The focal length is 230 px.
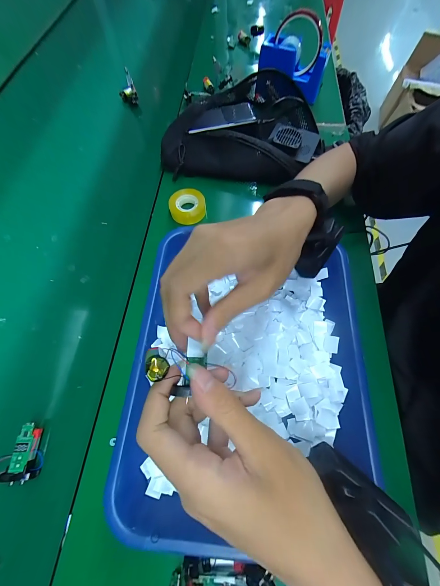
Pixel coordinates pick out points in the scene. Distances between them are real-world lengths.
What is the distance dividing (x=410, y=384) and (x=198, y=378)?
28.8 centimetres

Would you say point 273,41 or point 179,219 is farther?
point 273,41

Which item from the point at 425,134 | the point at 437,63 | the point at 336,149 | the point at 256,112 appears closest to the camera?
the point at 425,134

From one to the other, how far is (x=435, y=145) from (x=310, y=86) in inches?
15.08

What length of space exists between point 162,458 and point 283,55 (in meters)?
0.683

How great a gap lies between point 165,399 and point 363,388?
21.4 cm

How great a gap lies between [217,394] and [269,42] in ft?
2.077

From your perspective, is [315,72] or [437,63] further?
[437,63]

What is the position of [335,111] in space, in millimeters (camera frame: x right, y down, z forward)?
(284, -449, 557)

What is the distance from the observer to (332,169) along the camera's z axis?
0.285 m

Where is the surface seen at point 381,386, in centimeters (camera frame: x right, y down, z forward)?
(21.2, 12.3, 29.6)

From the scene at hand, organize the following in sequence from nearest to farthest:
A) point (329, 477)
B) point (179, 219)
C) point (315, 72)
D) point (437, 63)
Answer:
point (329, 477) → point (179, 219) → point (315, 72) → point (437, 63)

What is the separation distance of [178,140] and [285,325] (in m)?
0.350

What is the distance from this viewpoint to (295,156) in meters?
0.357

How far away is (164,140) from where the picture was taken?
1.286 feet

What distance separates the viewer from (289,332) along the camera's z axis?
0.279 m

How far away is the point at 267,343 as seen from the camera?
0.272 meters

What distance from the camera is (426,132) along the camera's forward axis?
22.4 cm

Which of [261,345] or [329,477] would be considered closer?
[329,477]

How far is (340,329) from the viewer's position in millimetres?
270

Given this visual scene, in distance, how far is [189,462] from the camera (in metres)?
0.117

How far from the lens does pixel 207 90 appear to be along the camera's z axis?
501 mm

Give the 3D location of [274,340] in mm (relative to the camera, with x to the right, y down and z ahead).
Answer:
(66, 58, 274)
